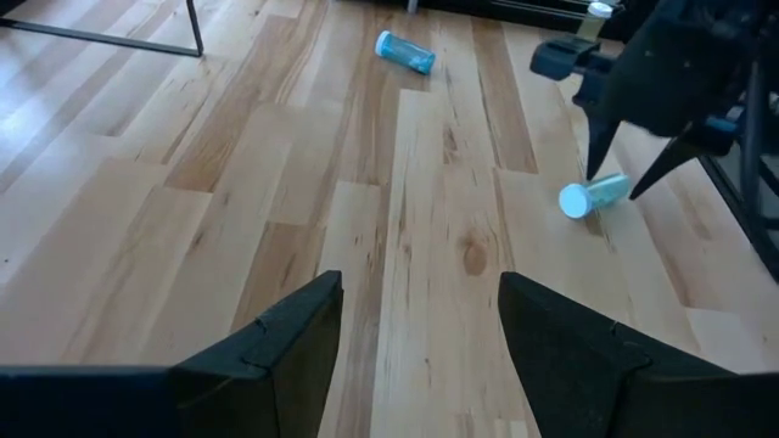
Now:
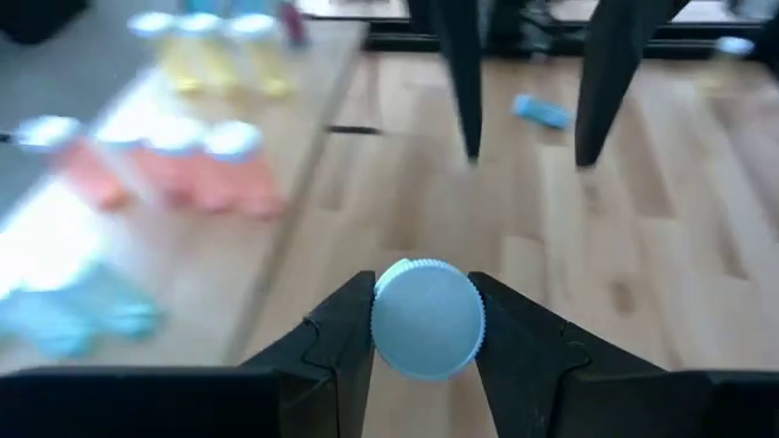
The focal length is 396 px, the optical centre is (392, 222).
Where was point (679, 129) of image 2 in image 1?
[548, 89]
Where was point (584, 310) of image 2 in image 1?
[424, 270]
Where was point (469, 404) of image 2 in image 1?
hidden
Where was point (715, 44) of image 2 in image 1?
[585, 18]
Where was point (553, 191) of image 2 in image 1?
[406, 136]
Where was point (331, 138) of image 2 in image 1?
[135, 53]
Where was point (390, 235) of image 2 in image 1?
[183, 172]
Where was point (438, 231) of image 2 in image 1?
[252, 171]
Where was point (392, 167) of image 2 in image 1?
[209, 94]
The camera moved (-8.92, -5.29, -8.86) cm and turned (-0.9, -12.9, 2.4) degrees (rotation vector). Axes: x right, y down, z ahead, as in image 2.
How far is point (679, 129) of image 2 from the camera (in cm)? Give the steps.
Same point in image 1: (548, 89)
Lens distortion: small
Without the rotation = (548, 89) rotated by (0.9, 12.9, -2.4) degrees = (657, 55)
Shift in y = 55 - 129 = -74 px
Pixels from centre = 55 - 222 = -167 px
Depth = (focal length × move down - pixels from centre × move ahead) / shift = (396 × (-5.29) - (-167) × (-8.86)) / (-74) = (-2094.84 - 1479.62) / (-74) = -3574.46 / (-74) = 48.3 cm
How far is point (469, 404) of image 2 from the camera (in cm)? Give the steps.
Same point in image 1: hidden, so can't triangulate
Depth ≈ 31.6 cm
